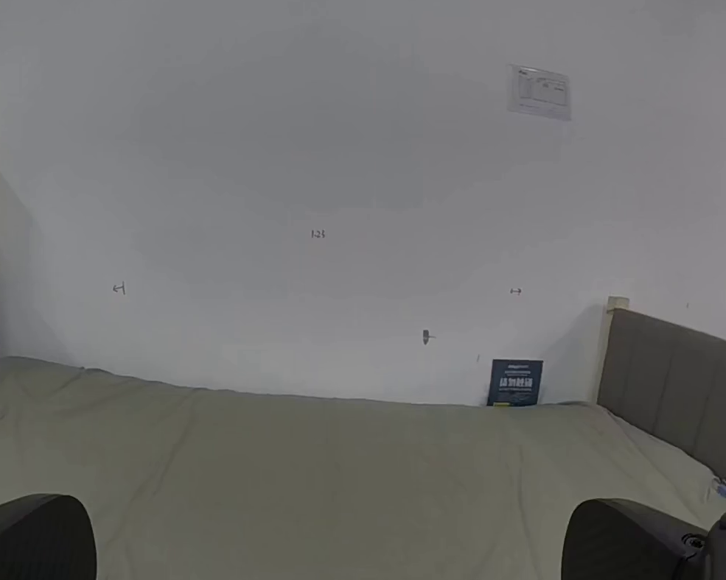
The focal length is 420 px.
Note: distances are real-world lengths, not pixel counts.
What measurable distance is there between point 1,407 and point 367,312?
1.043m

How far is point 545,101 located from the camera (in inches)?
46.51

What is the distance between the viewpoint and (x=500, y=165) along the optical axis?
3.937 feet

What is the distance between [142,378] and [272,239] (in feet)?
2.076

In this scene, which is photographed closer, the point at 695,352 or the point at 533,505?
the point at 533,505

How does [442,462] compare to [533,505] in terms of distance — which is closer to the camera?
[533,505]

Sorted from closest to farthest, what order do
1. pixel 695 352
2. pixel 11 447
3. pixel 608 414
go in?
pixel 11 447
pixel 695 352
pixel 608 414

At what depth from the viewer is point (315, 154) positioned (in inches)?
46.49

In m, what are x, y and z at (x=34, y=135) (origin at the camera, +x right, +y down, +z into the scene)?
(-1.170, -0.575, 1.130)

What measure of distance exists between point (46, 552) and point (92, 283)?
1.408 metres

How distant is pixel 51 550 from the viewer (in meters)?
0.058

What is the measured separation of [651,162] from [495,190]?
0.630 metres

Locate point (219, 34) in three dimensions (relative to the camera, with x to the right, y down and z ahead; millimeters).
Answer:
(-442, -825, 1126)

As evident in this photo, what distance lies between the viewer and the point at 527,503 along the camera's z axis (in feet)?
2.154

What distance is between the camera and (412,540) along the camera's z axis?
56.4 cm

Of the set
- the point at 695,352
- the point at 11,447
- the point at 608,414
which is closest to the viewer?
the point at 11,447

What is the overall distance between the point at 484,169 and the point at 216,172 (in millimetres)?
805

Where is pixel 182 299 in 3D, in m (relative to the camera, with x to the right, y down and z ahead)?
(-0.554, 0.029, 1.207)

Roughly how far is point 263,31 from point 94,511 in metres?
1.331

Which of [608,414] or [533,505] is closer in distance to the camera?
[533,505]

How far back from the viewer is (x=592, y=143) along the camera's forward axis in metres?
1.199

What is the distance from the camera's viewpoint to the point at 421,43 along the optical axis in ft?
3.781

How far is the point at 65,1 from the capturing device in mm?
1066
